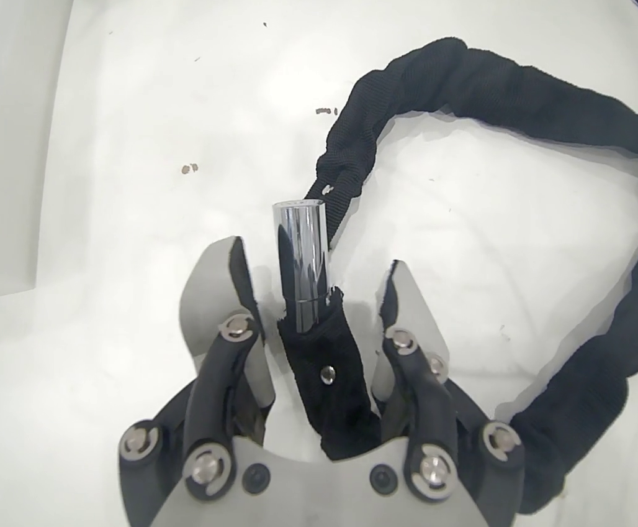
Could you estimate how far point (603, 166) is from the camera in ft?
0.452

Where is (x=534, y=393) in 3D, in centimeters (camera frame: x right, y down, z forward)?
(9.1, 5.5, 11.9)

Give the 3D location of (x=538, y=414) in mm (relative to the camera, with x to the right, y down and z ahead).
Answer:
(81, 56, 102)

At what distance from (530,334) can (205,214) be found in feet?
0.544

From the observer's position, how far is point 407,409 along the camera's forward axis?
0.073 meters

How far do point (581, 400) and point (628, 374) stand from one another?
0.105 ft

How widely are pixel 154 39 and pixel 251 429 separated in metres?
0.242

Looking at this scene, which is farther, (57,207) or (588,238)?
(57,207)

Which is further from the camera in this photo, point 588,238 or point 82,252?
point 82,252

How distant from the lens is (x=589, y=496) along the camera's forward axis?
0.107m

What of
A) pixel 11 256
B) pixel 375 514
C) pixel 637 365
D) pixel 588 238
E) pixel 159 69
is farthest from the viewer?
pixel 159 69

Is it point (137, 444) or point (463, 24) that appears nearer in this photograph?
point (137, 444)

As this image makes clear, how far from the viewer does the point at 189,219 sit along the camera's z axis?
157 mm

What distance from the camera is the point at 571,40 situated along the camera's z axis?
156mm

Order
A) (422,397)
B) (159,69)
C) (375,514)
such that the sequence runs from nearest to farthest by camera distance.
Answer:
1. (375,514)
2. (422,397)
3. (159,69)

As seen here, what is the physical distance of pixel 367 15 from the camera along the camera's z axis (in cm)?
17.6

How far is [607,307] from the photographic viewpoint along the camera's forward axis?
0.123 m

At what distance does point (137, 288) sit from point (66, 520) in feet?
0.382

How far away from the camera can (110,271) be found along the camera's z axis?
0.156 meters

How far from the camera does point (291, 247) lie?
0.360ft

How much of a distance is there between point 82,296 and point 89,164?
7.9cm

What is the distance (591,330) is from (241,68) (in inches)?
8.99

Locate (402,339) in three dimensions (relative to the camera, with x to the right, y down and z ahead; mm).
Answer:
(26, 23, 90)
